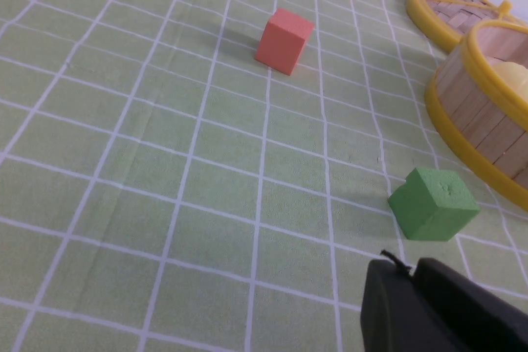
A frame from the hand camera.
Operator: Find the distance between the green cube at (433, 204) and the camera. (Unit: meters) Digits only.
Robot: 0.270
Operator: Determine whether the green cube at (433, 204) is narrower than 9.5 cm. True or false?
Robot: True.
